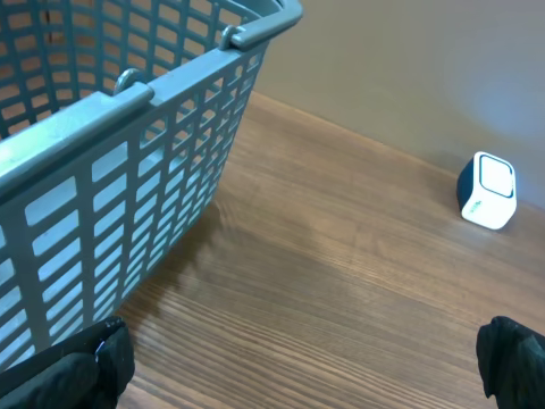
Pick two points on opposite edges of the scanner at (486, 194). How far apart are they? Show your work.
True span ≈ 13.7 cm
Endpoints: (475, 223), (501, 159)
Span in pixels = √((501 - 475)² + (223 - 159)²) = 69 px
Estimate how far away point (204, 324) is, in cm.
38.6
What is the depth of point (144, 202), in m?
0.261
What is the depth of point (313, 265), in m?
0.491
